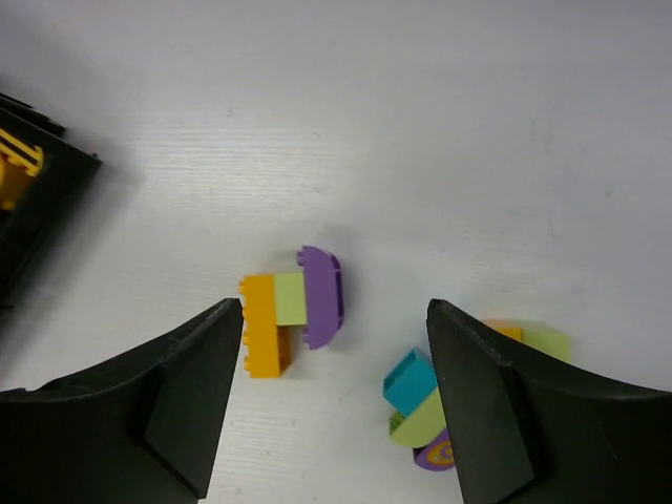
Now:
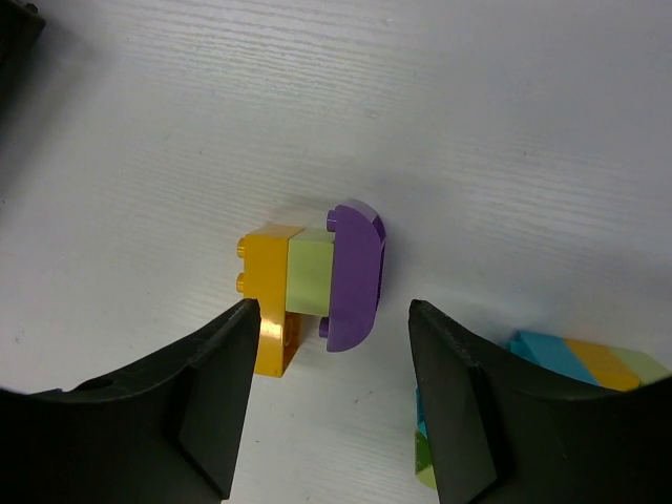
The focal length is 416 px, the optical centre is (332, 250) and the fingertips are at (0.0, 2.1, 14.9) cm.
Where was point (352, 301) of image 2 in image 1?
[322, 310]
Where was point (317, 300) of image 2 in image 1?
[297, 314]
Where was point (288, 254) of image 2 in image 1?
[274, 285]
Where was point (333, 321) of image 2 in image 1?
[311, 328]
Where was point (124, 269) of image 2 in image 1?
[153, 326]
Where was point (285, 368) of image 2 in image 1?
[281, 373]
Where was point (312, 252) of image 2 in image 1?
[289, 280]
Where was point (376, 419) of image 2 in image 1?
[358, 412]
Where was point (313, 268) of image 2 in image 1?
[291, 291]
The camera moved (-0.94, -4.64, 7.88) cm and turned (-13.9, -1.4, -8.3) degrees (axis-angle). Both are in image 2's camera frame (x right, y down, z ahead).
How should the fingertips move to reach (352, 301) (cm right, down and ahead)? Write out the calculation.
Same point in image 1: (322, 310)
Lens distortion: small
Without the rotation = (322, 310) rotated by (13.9, 1.4, 8.3) degrees = (331, 208)
Shift in y = 208 - 301 = -93 px
Pixels from centre = 208 - 250 = -42 px
Depth = (focal length * move down - pixels from centre * move ahead) / shift = (416 * (-4.64) - (-42) * 7.88) / (-93) = (-1930.24 - (-330.96)) / (-93) = -1599.28 / (-93) = 17.2 cm
Right of the camera = (x - centre x) * depth / focal length = (352 - 332) * 17.2 / 416 = 0.8 cm
Down from the camera = (y - centre y) * depth / focal length = (301 - 250) * 17.2 / 416 = 2.1 cm
From the fingertips = (right, down, depth) - fingertips = (0.8, 2.1, 17.2) - (0.0, 2.1, 14.9) = (0.8, 0.0, 2.3) cm
Between the fingers? maybe
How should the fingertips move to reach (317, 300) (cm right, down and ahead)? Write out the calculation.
Same point in image 1: (297, 314)
Lens distortion: small
Without the rotation = (297, 314) rotated by (13.9, 1.4, 8.3) degrees = (306, 208)
Shift in y = 208 - 300 = -92 px
Pixels from centre = 208 - 250 = -42 px
Depth = (focal length * move down - pixels from centre * move ahead) / shift = (416 * (-4.64) - (-42) * 7.88) / (-92) = (-1930.24 - (-330.96)) / (-92) = -1599.28 / (-92) = 17.4 cm
Right of the camera = (x - centre x) * depth / focal length = (317 - 332) * 17.4 / 416 = -0.6 cm
Down from the camera = (y - centre y) * depth / focal length = (300 - 250) * 17.4 / 416 = 2.1 cm
From the fingertips = (right, down, depth) - fingertips = (-0.6, 2.1, 17.4) - (0.0, 2.1, 14.9) = (-0.6, 0.0, 2.5) cm
Between the fingers? no
